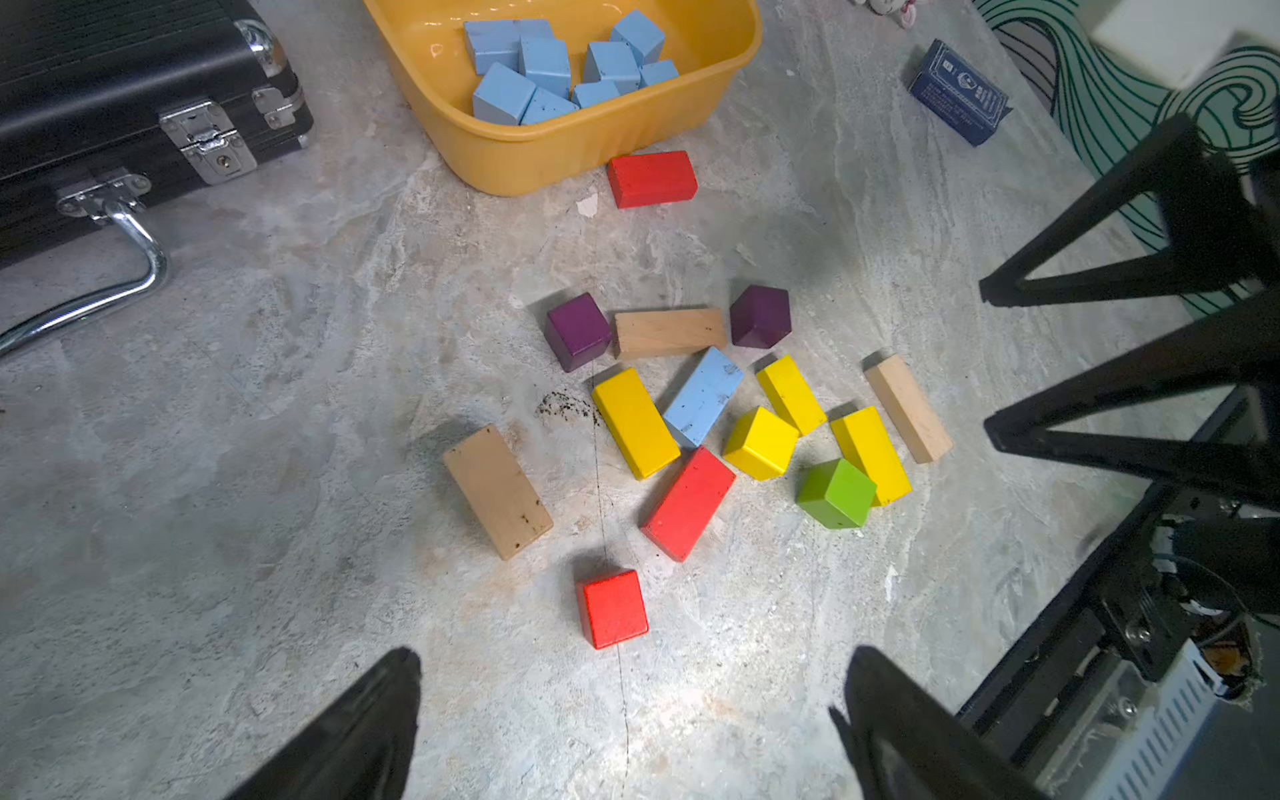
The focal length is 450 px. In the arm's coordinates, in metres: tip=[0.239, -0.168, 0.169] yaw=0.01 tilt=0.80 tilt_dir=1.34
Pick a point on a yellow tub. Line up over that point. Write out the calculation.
Yellow tub: at (602, 149)
Going straight down, the gripper lands at: (561, 597)
Error right in the image ≈ 0.013 m
Error up in the image ≈ 0.264 m
Image right, in the arm's axes = (cos(yaw), sin(yaw)) = (cos(0.01), sin(0.01)) = (1.000, 0.010)
Image up, in the arm's axes = (-sin(yaw), cos(yaw)) = (-0.010, 1.000)
Move = error right · image right + error up · image up = 0.013 · (1.000, 0.010) + 0.264 · (-0.010, 1.000) = (0.010, 0.264) m
Goal = tip + move = (0.239, -0.168) + (0.010, 0.264) = (0.249, 0.096) m
Length of the move = √(0.010² + 0.264²) = 0.264 m
Lined up before the move (within 0.02 m)? 0.264 ≥ 0.02, so no
